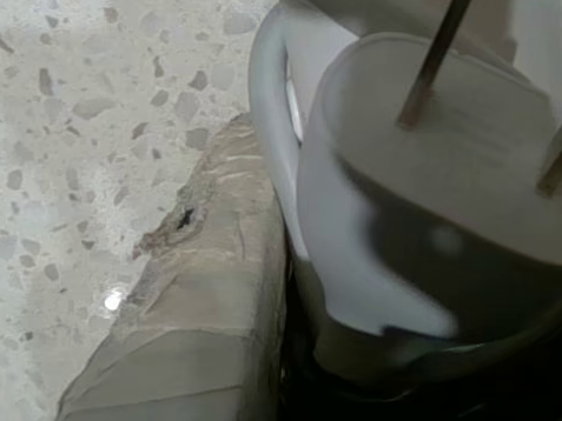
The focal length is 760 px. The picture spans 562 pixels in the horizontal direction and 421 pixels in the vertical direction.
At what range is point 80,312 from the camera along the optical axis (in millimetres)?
177

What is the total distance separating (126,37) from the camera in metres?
0.156

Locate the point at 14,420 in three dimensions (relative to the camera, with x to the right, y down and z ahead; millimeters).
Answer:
(-61, 48, 188)

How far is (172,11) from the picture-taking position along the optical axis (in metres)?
0.153

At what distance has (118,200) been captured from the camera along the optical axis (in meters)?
0.167

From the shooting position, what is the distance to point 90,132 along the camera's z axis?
163mm

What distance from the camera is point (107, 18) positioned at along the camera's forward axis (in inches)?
6.09

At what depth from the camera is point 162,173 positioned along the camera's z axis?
0.538ft

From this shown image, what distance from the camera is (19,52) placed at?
15.9 centimetres

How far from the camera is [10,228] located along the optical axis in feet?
0.567
